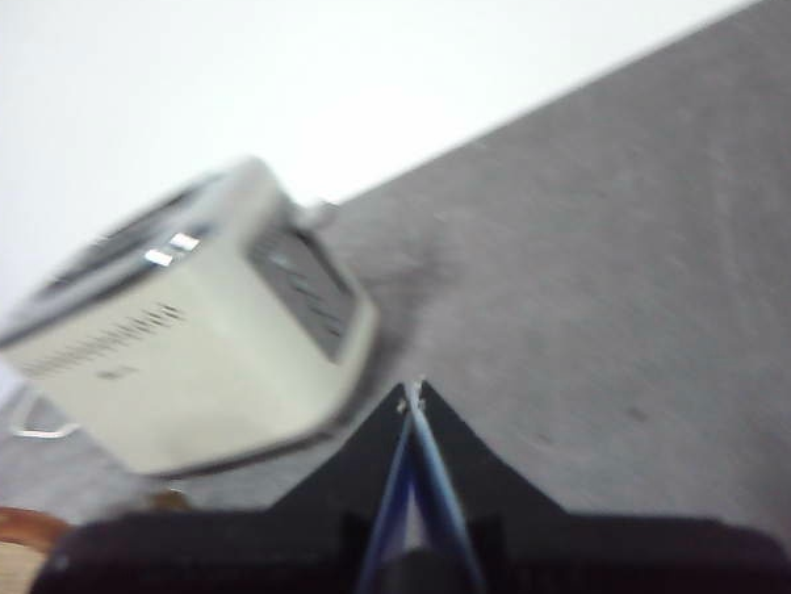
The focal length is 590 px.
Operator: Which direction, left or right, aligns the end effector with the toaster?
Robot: Left
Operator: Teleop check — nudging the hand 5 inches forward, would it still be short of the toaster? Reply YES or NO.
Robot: YES
